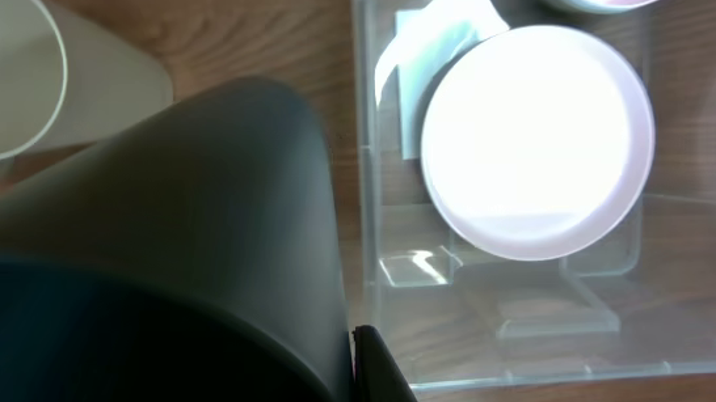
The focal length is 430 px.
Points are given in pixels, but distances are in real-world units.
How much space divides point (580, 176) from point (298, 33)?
0.26m

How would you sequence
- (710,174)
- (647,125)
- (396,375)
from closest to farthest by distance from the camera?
(396,375) → (647,125) → (710,174)

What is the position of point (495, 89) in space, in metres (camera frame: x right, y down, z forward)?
(0.109, -0.089, 0.338)

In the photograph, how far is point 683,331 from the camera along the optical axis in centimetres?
30.6

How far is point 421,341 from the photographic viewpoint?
40.6cm

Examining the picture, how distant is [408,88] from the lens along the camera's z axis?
1.181ft

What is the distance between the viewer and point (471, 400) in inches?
16.55

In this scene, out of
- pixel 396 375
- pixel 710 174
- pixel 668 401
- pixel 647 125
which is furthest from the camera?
pixel 668 401

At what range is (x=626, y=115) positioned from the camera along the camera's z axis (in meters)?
0.34

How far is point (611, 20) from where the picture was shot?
1.175ft

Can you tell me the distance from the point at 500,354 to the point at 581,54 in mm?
234

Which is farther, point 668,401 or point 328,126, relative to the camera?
point 668,401

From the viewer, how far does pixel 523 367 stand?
27.6cm

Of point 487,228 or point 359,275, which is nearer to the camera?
point 487,228

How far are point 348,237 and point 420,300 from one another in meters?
0.09

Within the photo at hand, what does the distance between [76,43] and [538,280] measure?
1.280 ft

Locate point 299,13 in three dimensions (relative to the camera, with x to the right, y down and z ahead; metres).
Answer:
(-0.048, -0.155, 0.348)

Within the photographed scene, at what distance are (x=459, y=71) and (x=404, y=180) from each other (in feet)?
0.34

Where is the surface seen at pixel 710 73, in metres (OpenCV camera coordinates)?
(0.308, -0.111, 0.371)

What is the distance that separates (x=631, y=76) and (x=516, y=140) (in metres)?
0.10

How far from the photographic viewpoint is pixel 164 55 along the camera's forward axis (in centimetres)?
35.0

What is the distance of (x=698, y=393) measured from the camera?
430mm

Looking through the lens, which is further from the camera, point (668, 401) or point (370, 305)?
point (668, 401)
